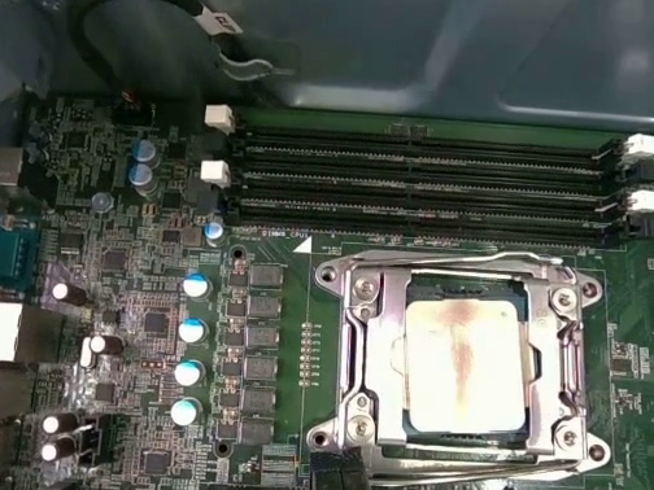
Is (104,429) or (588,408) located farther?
(588,408)

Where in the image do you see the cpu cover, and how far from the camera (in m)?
(373, 346), 0.170 m

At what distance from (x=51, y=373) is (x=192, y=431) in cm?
5.1

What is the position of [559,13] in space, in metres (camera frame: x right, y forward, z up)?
(0.063, 0.145, 0.063)

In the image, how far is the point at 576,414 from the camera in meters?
0.171

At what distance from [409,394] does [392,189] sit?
0.234ft

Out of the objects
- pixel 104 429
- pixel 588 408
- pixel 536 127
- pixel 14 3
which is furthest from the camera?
pixel 536 127

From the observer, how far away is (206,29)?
15.5 cm

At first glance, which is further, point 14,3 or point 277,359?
point 277,359

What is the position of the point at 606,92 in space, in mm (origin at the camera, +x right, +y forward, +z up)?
(96, 182, 52)

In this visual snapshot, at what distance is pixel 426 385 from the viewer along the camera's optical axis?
0.546ft

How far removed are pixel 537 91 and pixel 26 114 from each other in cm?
18.2

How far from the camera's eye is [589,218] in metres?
0.189

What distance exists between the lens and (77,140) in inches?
7.30

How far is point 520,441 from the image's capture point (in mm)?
167

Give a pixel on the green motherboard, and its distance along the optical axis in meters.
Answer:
(129, 293), 0.174 meters

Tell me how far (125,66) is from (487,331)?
0.490 feet

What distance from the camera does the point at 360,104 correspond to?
196 millimetres

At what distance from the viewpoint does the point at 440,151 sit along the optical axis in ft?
0.627

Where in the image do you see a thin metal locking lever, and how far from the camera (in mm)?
(466, 258), 182 mm
